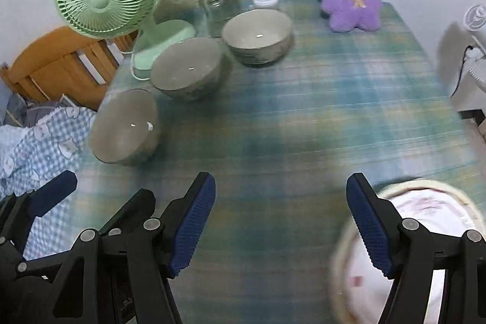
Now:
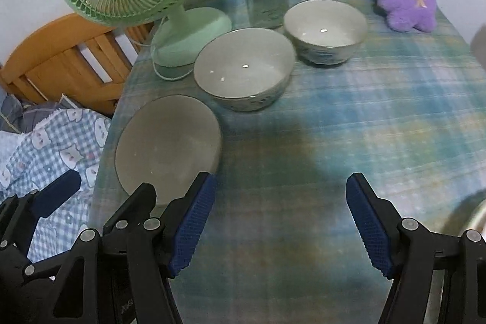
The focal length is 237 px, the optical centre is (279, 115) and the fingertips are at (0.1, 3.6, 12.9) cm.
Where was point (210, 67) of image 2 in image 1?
[164, 69]
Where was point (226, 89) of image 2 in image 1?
[175, 86]
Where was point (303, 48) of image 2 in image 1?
[235, 52]
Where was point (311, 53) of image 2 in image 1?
[240, 55]
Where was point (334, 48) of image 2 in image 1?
[252, 49]
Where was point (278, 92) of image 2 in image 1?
[211, 87]
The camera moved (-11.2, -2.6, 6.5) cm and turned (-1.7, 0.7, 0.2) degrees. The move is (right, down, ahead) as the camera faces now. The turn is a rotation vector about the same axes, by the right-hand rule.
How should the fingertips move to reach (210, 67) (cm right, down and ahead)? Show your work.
Match in image 1: (164, 69)
Lens distortion: too large to triangulate
Estimated depth ≈ 29.6 cm
Right of the camera ≈ -9.1 cm
Down from the camera ≈ -6.2 cm
Offset = (right, down, depth) - fingertips = (-9.1, -6.2, 29.6) - (0.1, 3.6, 12.9) = (-9.2, -9.8, 16.7) cm
Would the fingertips close on that exact spot? no
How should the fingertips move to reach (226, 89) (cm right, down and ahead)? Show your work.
Match in image 1: (175, 86)
Lens distortion: too large to triangulate
Estimated depth ≈ 30.7 cm
Right of the camera ≈ -7.1 cm
Down from the camera ≈ -3.5 cm
Offset = (right, down, depth) - fingertips = (-7.1, -3.5, 30.7) - (0.1, 3.6, 12.9) = (-7.2, -7.1, 17.8) cm
Would the fingertips close on that exact spot? no
